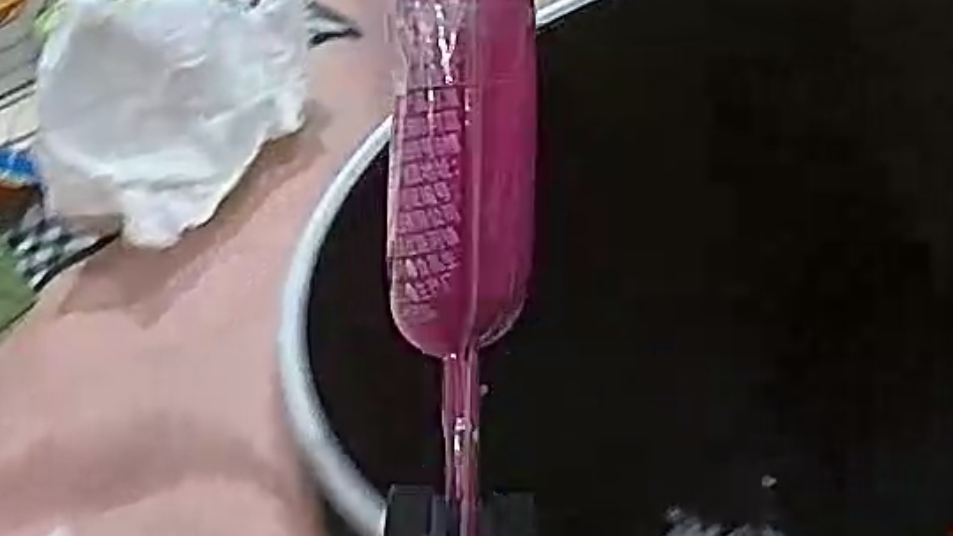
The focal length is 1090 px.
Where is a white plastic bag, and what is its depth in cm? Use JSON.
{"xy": [161, 89], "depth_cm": 30.9}
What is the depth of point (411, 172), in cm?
11.9
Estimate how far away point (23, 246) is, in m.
0.356
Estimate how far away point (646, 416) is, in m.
0.310
